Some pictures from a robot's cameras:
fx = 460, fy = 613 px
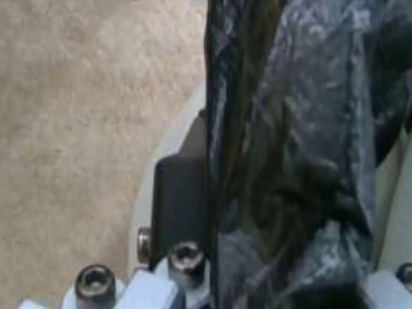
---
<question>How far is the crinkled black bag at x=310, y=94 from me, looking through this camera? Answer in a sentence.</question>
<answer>Looking through the camera, the crinkled black bag at x=310, y=94 is about 8.4 centimetres away.</answer>
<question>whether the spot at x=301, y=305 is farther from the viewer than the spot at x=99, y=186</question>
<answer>no</answer>
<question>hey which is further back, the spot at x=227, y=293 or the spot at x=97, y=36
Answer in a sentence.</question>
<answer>Of the spot at x=227, y=293 and the spot at x=97, y=36, the one with the larger depth is the spot at x=97, y=36.</answer>
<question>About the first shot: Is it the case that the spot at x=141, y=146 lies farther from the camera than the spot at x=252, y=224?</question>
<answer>yes</answer>
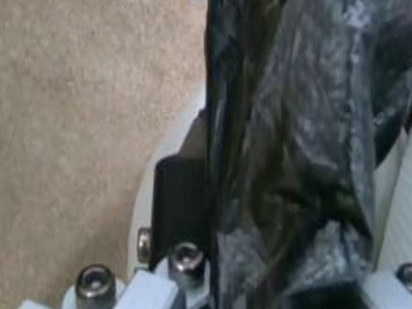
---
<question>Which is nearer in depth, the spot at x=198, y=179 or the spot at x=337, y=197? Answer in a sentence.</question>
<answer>Between the spot at x=198, y=179 and the spot at x=337, y=197, the lens is nearest to the spot at x=337, y=197.</answer>
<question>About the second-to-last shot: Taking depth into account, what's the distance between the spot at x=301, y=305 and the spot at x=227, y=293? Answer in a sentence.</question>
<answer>The Euclidean distance from the spot at x=301, y=305 to the spot at x=227, y=293 measures 1.4 centimetres.</answer>
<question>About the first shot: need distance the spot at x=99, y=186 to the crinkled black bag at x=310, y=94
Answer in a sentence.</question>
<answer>The segment joining the spot at x=99, y=186 and the crinkled black bag at x=310, y=94 has a length of 39.1 centimetres.</answer>
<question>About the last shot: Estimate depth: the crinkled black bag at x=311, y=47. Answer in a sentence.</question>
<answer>The z-distance from the camera to the crinkled black bag at x=311, y=47 is 8.2 centimetres.</answer>
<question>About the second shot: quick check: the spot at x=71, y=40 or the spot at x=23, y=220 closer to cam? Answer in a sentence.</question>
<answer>For the spot at x=71, y=40 versus the spot at x=23, y=220, closer to the camera is the spot at x=23, y=220.</answer>
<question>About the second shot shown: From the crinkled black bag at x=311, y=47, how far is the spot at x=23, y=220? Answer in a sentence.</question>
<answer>The spot at x=23, y=220 lies at a distance from the crinkled black bag at x=311, y=47 of about 36.0 centimetres.</answer>
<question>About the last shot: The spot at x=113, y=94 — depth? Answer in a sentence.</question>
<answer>Seen from the camera, the spot at x=113, y=94 lies at a depth of 45.9 centimetres.</answer>
